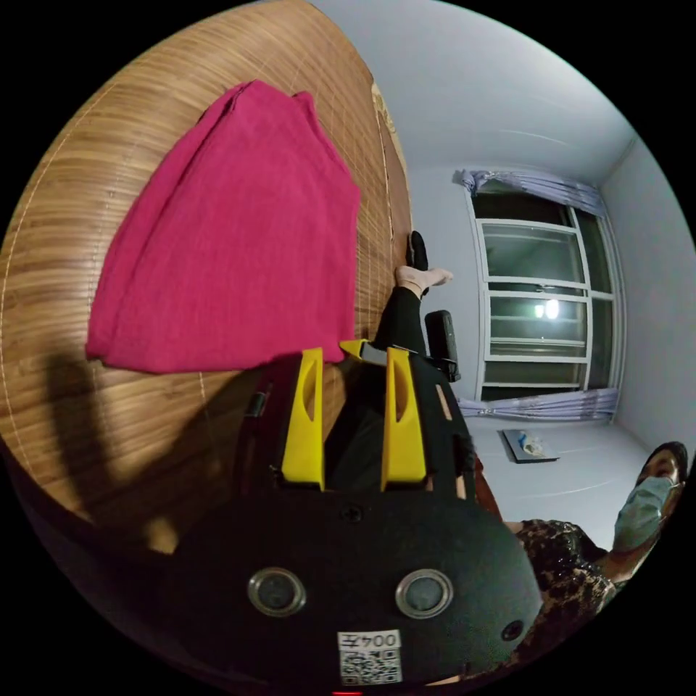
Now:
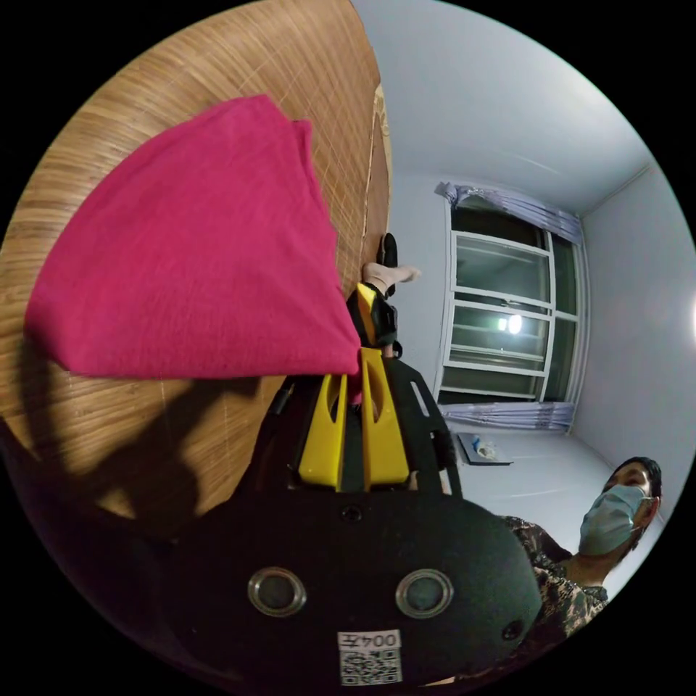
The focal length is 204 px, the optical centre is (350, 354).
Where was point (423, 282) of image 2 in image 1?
[455, 279]
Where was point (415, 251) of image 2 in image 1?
[443, 248]
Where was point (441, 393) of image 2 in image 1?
[485, 389]
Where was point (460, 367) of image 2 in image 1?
[502, 361]
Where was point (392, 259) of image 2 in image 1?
[422, 257]
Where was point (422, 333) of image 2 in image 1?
[459, 329]
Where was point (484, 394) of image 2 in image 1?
[528, 386]
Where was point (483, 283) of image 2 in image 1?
[515, 270]
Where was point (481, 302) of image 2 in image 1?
[515, 290]
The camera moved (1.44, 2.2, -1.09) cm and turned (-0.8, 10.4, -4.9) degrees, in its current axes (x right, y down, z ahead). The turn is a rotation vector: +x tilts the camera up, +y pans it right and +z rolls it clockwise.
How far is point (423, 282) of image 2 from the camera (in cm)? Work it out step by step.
Match in image 1: (455, 279)
Lens distortion: too large to triangulate
Estimated depth ~ 236.7 cm
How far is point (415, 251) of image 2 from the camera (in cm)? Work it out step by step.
Match in image 1: (443, 248)
Lens distortion: too large to triangulate
Estimated depth ~ 233.4 cm
